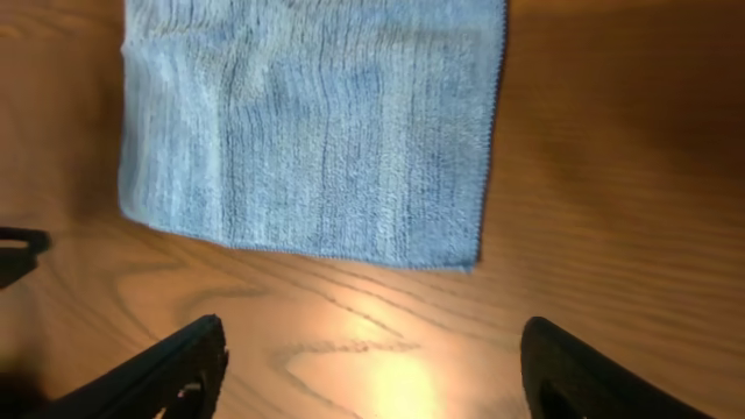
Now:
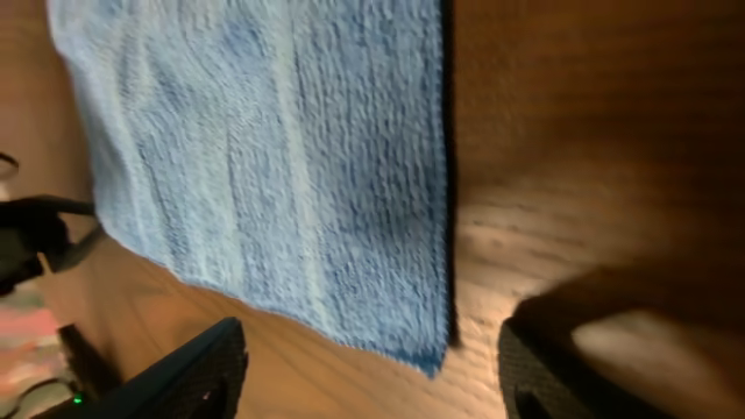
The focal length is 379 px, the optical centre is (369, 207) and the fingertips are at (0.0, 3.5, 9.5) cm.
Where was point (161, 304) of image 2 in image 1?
[166, 279]
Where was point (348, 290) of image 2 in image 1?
[416, 229]
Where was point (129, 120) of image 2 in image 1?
[226, 112]
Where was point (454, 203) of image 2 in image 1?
[491, 177]
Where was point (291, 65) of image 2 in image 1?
[408, 99]
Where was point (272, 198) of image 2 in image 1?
[356, 177]
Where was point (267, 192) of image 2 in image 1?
[352, 173]
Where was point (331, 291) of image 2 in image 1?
[403, 230]
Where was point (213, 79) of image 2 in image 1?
[325, 97]
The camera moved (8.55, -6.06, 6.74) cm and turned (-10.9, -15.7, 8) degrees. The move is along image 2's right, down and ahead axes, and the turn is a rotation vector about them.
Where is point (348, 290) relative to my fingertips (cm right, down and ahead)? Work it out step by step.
Match in image 1: (416, 229)
Lens distortion: small
Without the rotation = (416, 229) rotated by (10.9, 15.7, -8) degrees = (527, 140)
Shift in x = 527 - 348 = 179 px
Pixels from centre = 527 - 369 = 158 px
Depth = (focal length · move right - pixels from centre · move ahead) / shift = (379 · 8.55 - 158 · 6.74) / 179 = (3240.45 - 1064.92) / 179 = 2175.53 / 179 = 12.2 cm
Right of the camera = (x - centre x) · depth / focal length = (348 - 369) · 12.2 / 379 = -0.7 cm
Down from the camera = (y - centre y) · depth / focal length = (290 - 207) · 12.2 / 379 = 2.7 cm
From the fingertips = (right, down, depth) - fingertips = (-0.7, 2.7, 12.2) - (0.0, 3.5, 9.5) = (-0.7, -0.8, 2.7) cm
Is that point where the fingertips would close? no
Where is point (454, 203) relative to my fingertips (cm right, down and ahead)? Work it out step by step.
Match in image 1: (491, 177)
Lens distortion: small
Without the rotation = (491, 177) rotated by (10.9, 15.7, -8) degrees = (616, 64)
Shift in x = 616 - 454 = 162 px
Pixels from centre = 616 - 369 = 247 px
Depth = (focal length · move right - pixels from centre · move ahead) / shift = (379 · 8.55 - 247 · 6.74) / 162 = (3240.45 - 1664.78) / 162 = 1575.67 / 162 = 9.7 cm
Right of the camera = (x - centre x) · depth / focal length = (454 - 369) · 9.7 / 379 = 2.2 cm
Down from the camera = (y - centre y) · depth / focal length = (203 - 207) · 9.7 / 379 = -0.1 cm
From the fingertips = (right, down, depth) - fingertips = (2.2, -0.1, 9.7) - (0.0, 3.5, 9.5) = (2.2, -3.6, 0.2) cm
Is that point where the fingertips would close? no
